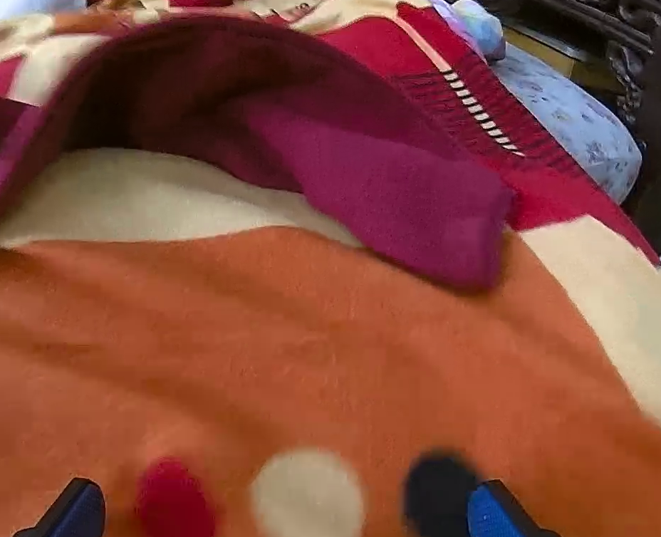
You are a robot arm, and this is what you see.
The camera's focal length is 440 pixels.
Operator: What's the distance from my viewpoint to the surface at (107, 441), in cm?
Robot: 11.6 centimeters.
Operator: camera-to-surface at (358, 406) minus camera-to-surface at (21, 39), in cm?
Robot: -18.5 centimeters.
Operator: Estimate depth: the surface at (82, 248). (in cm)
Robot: 15.0 centimeters.
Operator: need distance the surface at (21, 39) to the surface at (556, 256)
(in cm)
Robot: 48.8 centimeters.
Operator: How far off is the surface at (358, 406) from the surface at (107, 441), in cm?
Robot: 8.2 centimeters.
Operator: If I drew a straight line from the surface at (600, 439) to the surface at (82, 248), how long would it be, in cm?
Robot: 20.6 centimeters.
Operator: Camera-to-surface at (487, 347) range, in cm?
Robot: 15.0 centimeters.
